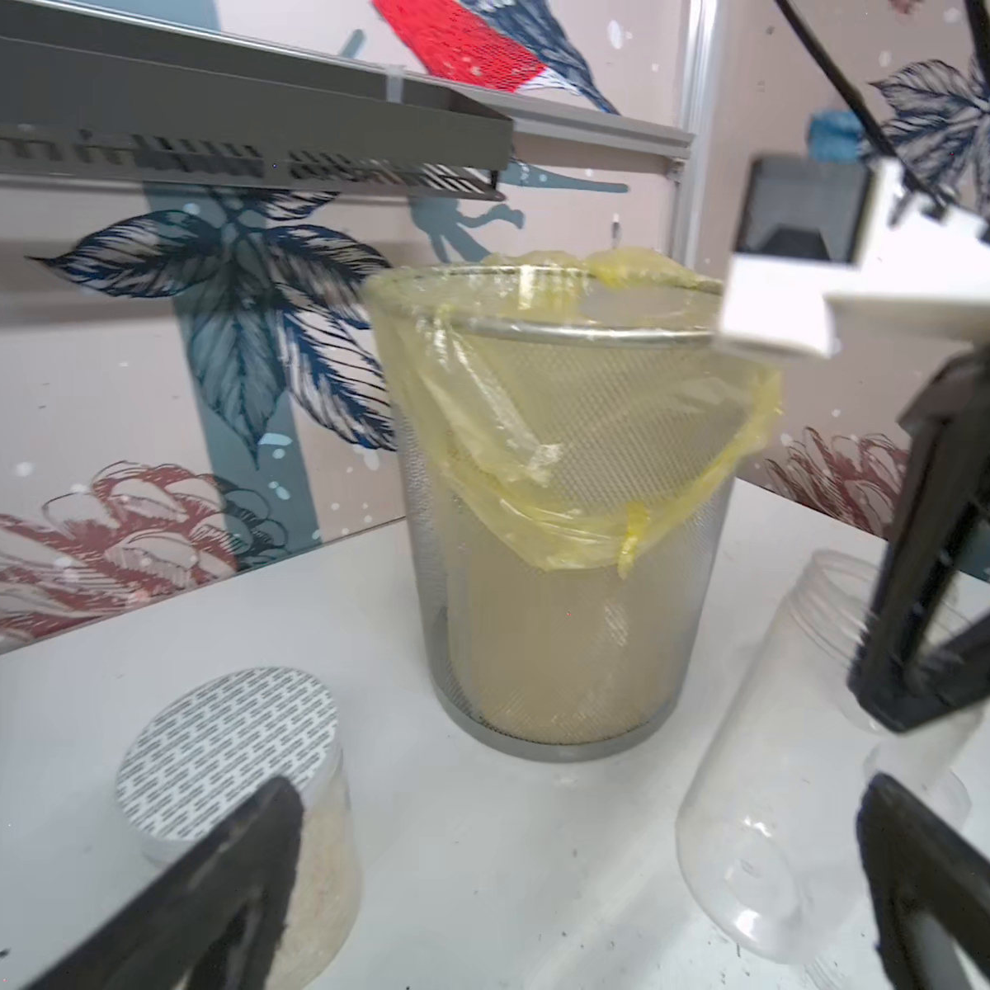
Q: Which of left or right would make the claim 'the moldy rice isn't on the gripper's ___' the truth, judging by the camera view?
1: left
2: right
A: 2
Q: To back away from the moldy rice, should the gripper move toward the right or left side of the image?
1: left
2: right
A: 2
